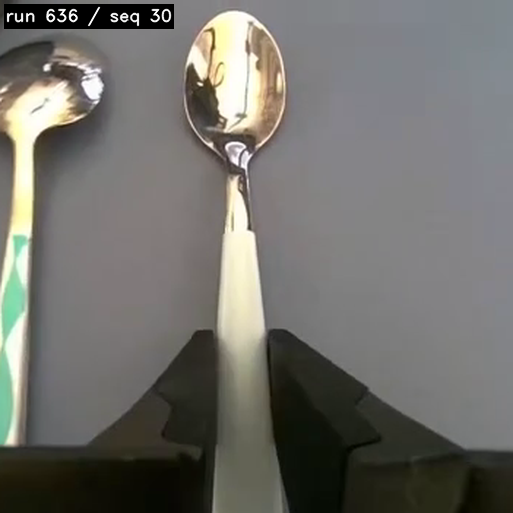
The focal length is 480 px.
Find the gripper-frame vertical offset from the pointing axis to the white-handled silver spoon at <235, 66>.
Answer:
Up 6.2 cm.
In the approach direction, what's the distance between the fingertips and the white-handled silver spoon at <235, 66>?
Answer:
2.9 cm.
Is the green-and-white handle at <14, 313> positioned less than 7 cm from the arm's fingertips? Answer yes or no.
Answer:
Yes.
